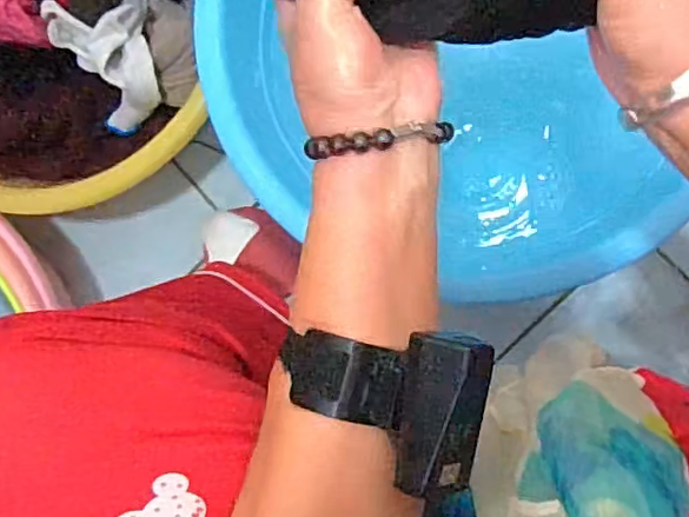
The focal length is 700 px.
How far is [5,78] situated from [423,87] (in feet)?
1.751

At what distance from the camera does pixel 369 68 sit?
312mm

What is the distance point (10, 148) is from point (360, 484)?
1.783 feet

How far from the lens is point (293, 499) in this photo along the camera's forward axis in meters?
0.313

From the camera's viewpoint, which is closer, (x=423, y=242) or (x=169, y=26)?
(x=423, y=242)

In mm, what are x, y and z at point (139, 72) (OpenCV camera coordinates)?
(-181, -165, 621)

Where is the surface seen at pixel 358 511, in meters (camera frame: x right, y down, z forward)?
(0.007, 0.113, 0.315)

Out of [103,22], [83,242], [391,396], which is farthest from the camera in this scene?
[83,242]

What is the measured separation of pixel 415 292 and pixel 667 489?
0.441 feet

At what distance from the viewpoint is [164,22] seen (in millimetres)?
631

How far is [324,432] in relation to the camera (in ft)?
1.052

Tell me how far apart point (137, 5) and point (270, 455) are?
450 mm

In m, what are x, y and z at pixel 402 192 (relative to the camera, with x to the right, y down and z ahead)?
(0.027, -0.031, 0.324)

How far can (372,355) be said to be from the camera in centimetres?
31.1

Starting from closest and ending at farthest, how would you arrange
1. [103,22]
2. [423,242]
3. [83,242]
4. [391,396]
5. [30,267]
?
[391,396] < [423,242] < [103,22] < [30,267] < [83,242]

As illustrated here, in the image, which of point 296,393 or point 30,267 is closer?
point 296,393

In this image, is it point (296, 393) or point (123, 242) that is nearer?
point (296, 393)

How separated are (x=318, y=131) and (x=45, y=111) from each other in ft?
1.592

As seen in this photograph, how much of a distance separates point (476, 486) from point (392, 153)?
0.557 ft

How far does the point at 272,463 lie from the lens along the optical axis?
0.322m

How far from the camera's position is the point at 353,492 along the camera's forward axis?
12.46 inches

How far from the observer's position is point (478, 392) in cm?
29.6

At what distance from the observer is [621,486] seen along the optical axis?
0.284 meters
